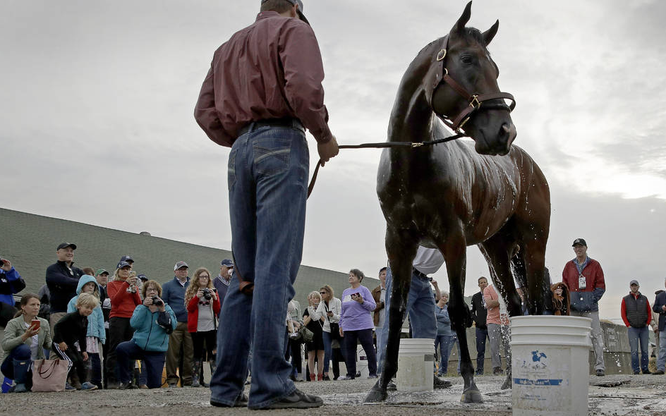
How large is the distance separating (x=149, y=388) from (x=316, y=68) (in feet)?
25.8

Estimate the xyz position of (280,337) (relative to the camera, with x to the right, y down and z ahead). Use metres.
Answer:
(-0.32, 0.78, 3.99)

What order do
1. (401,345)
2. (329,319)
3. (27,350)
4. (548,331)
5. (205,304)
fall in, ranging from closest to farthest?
1. (548,331)
2. (401,345)
3. (27,350)
4. (205,304)
5. (329,319)

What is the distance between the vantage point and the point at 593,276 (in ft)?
42.9

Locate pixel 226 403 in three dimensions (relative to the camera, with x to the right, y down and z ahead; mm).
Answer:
(-676, 1238, 4181)

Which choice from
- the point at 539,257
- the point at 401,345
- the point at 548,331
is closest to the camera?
the point at 548,331

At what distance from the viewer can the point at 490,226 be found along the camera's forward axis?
694 cm

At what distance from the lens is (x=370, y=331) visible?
13050 millimetres

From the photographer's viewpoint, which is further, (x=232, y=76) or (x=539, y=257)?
(x=539, y=257)

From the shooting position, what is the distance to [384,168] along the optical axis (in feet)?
19.0

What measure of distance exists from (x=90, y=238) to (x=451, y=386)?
67.1 feet

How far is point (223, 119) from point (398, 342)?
2.72 m

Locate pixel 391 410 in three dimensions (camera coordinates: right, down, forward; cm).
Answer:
(37, 128, 418)

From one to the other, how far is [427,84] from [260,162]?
1931mm

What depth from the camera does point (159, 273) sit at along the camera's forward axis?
973 inches

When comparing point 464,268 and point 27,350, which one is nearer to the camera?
point 464,268

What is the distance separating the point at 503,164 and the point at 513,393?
391cm

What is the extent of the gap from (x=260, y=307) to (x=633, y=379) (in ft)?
24.8

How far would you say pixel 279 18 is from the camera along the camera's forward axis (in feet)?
14.0

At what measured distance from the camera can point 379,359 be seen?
853 centimetres

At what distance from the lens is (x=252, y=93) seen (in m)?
4.15

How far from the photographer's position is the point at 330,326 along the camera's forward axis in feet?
47.7

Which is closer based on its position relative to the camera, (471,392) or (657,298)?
(471,392)
